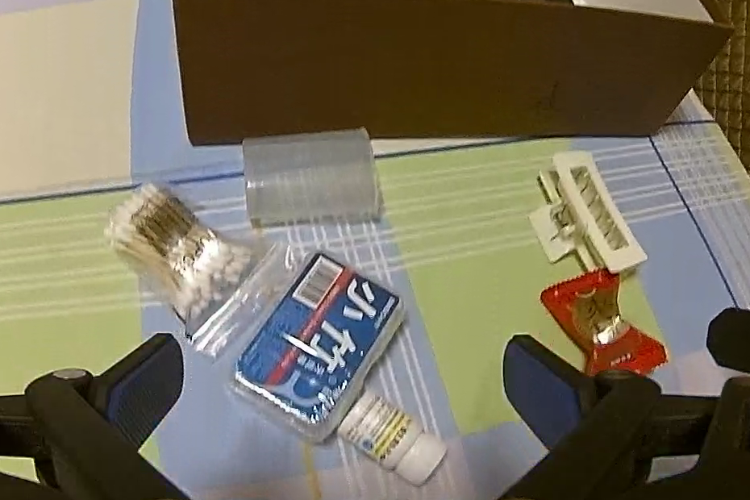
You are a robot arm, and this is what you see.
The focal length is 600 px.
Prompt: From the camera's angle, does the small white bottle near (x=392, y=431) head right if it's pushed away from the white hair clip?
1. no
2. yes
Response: 1. no

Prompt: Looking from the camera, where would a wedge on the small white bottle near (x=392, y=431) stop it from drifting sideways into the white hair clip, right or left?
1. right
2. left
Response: 1. right

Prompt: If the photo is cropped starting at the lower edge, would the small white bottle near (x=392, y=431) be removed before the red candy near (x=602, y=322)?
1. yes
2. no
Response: 1. yes

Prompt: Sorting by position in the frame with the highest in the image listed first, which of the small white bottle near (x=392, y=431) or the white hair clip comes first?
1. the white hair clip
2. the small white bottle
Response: 1. the white hair clip

